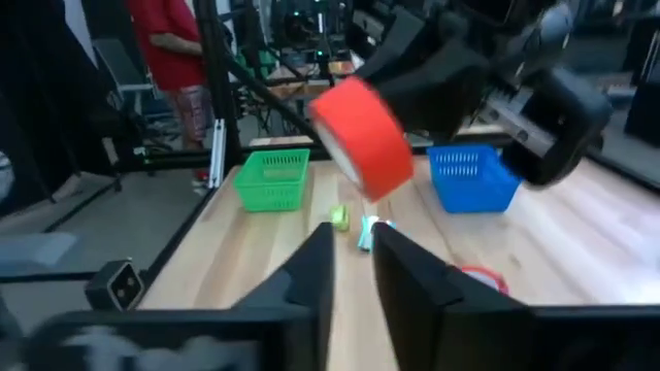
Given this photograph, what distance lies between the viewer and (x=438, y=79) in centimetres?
18.3

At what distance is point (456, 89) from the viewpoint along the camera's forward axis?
18.6 cm

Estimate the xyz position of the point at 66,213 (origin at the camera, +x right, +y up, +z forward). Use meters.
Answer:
(-1.762, -0.193, 2.236)

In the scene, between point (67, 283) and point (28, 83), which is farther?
point (28, 83)

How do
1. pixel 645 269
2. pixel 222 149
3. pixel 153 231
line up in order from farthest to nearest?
pixel 153 231 → pixel 222 149 → pixel 645 269

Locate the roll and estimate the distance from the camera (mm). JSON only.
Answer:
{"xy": [360, 134], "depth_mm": 147}

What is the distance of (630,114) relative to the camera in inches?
117.14

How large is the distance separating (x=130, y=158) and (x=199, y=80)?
48.02 inches

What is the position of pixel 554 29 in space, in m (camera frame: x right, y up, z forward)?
(0.124, 0.085, 0.182)

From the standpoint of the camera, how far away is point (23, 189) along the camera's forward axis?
2.26 m

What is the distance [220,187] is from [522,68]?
22.10 inches

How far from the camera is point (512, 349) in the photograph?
0.132 ft

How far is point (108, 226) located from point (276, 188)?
2.02m

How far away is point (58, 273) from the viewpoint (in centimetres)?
170.0

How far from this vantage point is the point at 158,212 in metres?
2.18

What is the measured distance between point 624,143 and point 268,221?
3.55 m

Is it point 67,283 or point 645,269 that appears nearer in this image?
point 645,269

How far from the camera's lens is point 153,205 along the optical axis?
227.0cm
